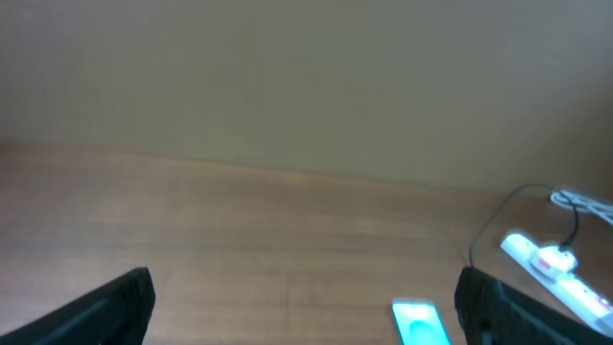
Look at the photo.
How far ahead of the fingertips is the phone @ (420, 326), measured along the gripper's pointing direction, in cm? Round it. 21 cm ahead.
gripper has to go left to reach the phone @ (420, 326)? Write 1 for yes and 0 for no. 0
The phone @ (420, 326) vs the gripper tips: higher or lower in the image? In the image, the phone @ (420, 326) appears lower than the gripper tips.
